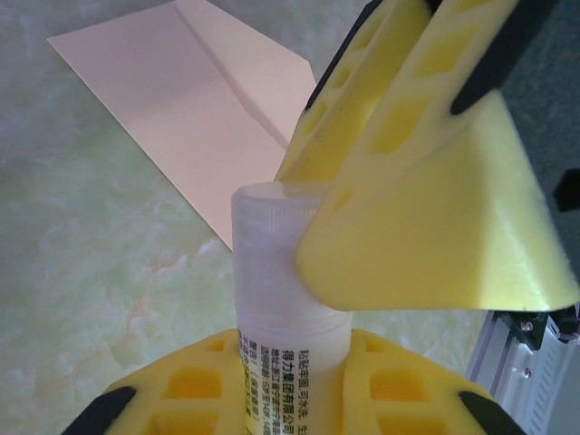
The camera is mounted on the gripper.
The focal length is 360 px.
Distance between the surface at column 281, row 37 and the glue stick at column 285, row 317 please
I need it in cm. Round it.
35 cm.
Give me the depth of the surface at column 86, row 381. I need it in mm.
197 mm.
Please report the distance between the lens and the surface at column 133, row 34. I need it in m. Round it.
0.27 m.
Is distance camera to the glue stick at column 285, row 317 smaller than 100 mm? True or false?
True.
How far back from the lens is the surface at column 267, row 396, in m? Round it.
0.06 m.
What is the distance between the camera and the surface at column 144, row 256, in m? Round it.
0.23 m.
